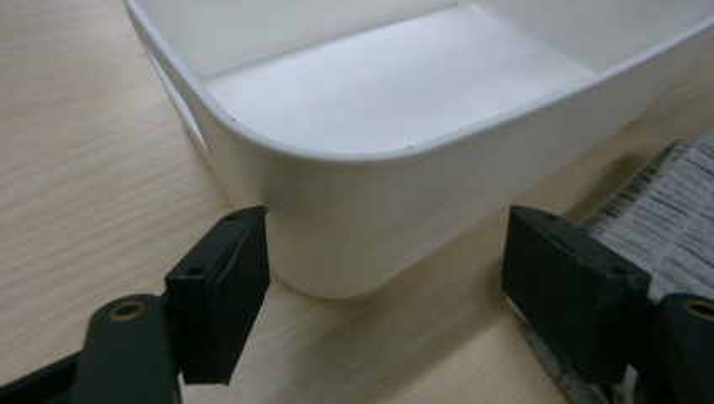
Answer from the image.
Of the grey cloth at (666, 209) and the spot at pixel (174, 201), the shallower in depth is the grey cloth at (666, 209).
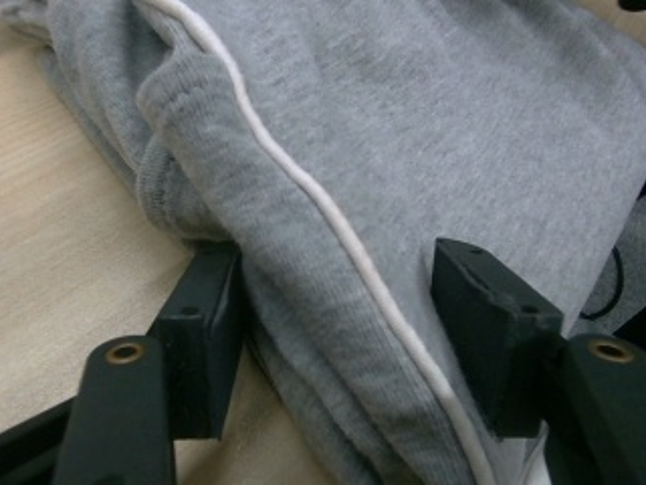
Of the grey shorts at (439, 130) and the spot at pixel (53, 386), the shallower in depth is the spot at pixel (53, 386).
